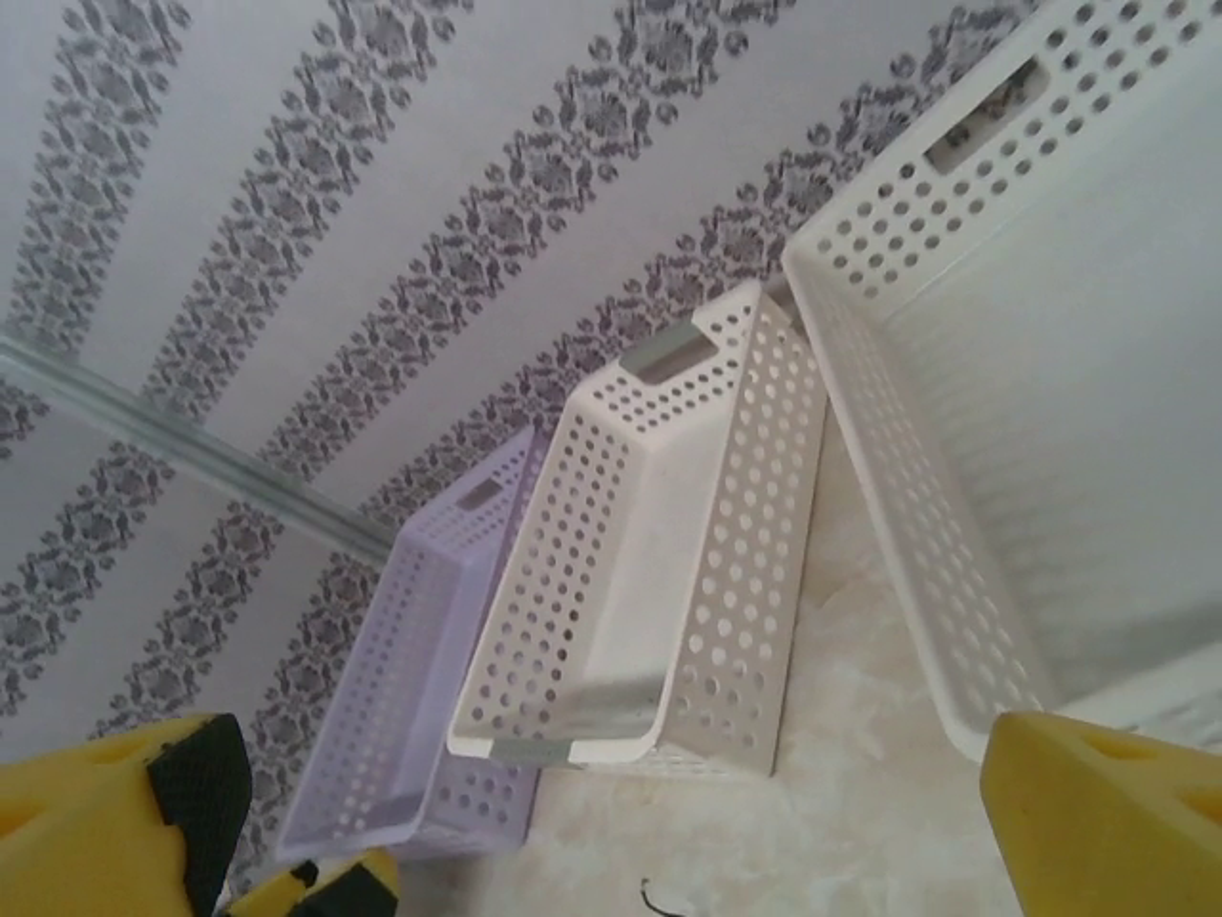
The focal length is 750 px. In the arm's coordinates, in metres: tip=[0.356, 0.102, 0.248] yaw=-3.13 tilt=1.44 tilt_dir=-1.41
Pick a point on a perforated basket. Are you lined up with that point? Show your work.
Perforated basket: at (634, 650)
Where the gripper would land if lowered straight down: below the image
Error right in the image ≈ -0.231 m
Error up in the image ≈ 0.275 m
Image right, in the arm's axes = (cos(yaw), sin(yaw)) = (cos(-3.13), sin(-3.13)) = (-1.000, -0.012)
Image up, in the arm's axes = (-sin(yaw), cos(yaw)) = (0.012, -1.000)
Move = error right × image right + error up × image up = -0.231 × (-1.000, -0.012) + 0.275 × (0.012, -1.000) = (0.234, -0.272) m
Goal = tip + move = (0.356, 0.102) + (0.234, -0.272) = (0.590, -0.170) m
Length of the move = √(0.234² + (-0.272)²) = 0.359 m
Lined up (within 0.02 m)? 0.359 ≥ 0.02, so no
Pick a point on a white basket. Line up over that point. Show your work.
White basket: at (1007, 287)
Where the gripper would land if lowered straight down: below the image
Error right in the image ≈ 0.078 m
Error up in the image ≈ 0.326 m
Image right, in the arm's axes = (cos(yaw), sin(yaw)) = (cos(-3.13), sin(-3.13)) = (-1.000, -0.012)
Image up, in the arm's axes = (-sin(yaw), cos(yaw)) = (0.012, -1.000)
Move = error right × image right + error up × image up = 0.078 × (-1.000, -0.012) + 0.326 × (0.012, -1.000) = (-0.074, -0.327) m
Goal = tip + move = (0.356, 0.102) + (-0.074, -0.327) = (0.282, -0.225) m
Length of the move = √((-0.074)² + (-0.327)²) = 0.335 m
Lined up before the move (within 0.02 m)? 0.335 ≥ 0.02, so no
